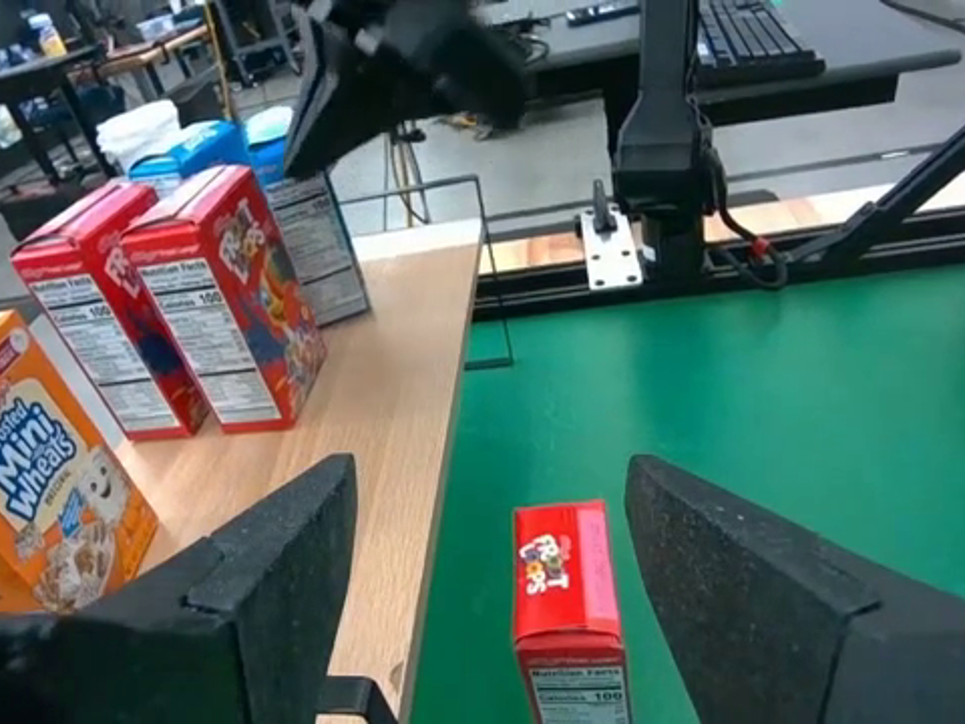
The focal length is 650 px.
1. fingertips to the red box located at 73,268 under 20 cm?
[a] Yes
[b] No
[b]
